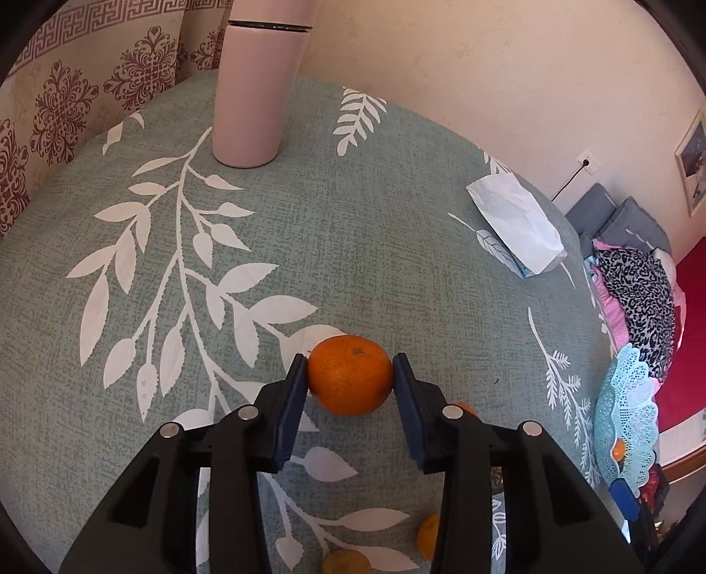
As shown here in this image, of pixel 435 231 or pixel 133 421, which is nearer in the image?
pixel 133 421

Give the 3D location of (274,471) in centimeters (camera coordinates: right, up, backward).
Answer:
(-2.3, -5.4, -6.6)

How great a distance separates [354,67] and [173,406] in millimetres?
1109

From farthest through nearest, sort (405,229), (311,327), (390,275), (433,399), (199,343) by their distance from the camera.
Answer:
(405,229) → (390,275) → (311,327) → (199,343) → (433,399)

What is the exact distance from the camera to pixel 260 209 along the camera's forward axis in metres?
0.19

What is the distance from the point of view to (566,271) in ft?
1.12

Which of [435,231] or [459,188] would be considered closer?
[435,231]

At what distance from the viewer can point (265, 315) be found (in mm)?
151

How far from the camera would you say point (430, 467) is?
0.218 feet

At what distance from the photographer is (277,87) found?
158 mm

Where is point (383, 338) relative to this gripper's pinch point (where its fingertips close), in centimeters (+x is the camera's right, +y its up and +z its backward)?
(2.2, 0.5, -4.2)

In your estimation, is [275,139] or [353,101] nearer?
[275,139]

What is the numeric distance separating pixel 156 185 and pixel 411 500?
27.5 cm

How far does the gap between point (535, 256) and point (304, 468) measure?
279 millimetres

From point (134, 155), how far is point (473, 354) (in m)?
0.34

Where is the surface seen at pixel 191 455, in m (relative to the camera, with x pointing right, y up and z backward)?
(-0.049, -0.051, -0.062)

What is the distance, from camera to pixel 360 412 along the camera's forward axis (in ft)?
0.37

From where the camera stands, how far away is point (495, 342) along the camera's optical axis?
0.673 ft

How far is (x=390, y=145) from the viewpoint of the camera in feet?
0.97

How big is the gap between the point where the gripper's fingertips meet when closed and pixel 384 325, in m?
0.05

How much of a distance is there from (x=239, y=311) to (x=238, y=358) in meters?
0.03

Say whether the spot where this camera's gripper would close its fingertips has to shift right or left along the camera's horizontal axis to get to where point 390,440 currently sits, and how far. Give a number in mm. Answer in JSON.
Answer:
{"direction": "right", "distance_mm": 24}

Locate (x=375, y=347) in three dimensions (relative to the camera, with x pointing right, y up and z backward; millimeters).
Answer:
(12, -25, -122)

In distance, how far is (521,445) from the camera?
6.0 cm

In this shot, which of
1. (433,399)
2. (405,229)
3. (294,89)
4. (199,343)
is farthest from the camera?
(294,89)

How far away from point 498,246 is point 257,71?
0.973 ft

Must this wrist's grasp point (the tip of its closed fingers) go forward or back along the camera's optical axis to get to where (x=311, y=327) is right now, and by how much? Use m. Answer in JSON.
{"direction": "forward", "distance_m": 0.028}
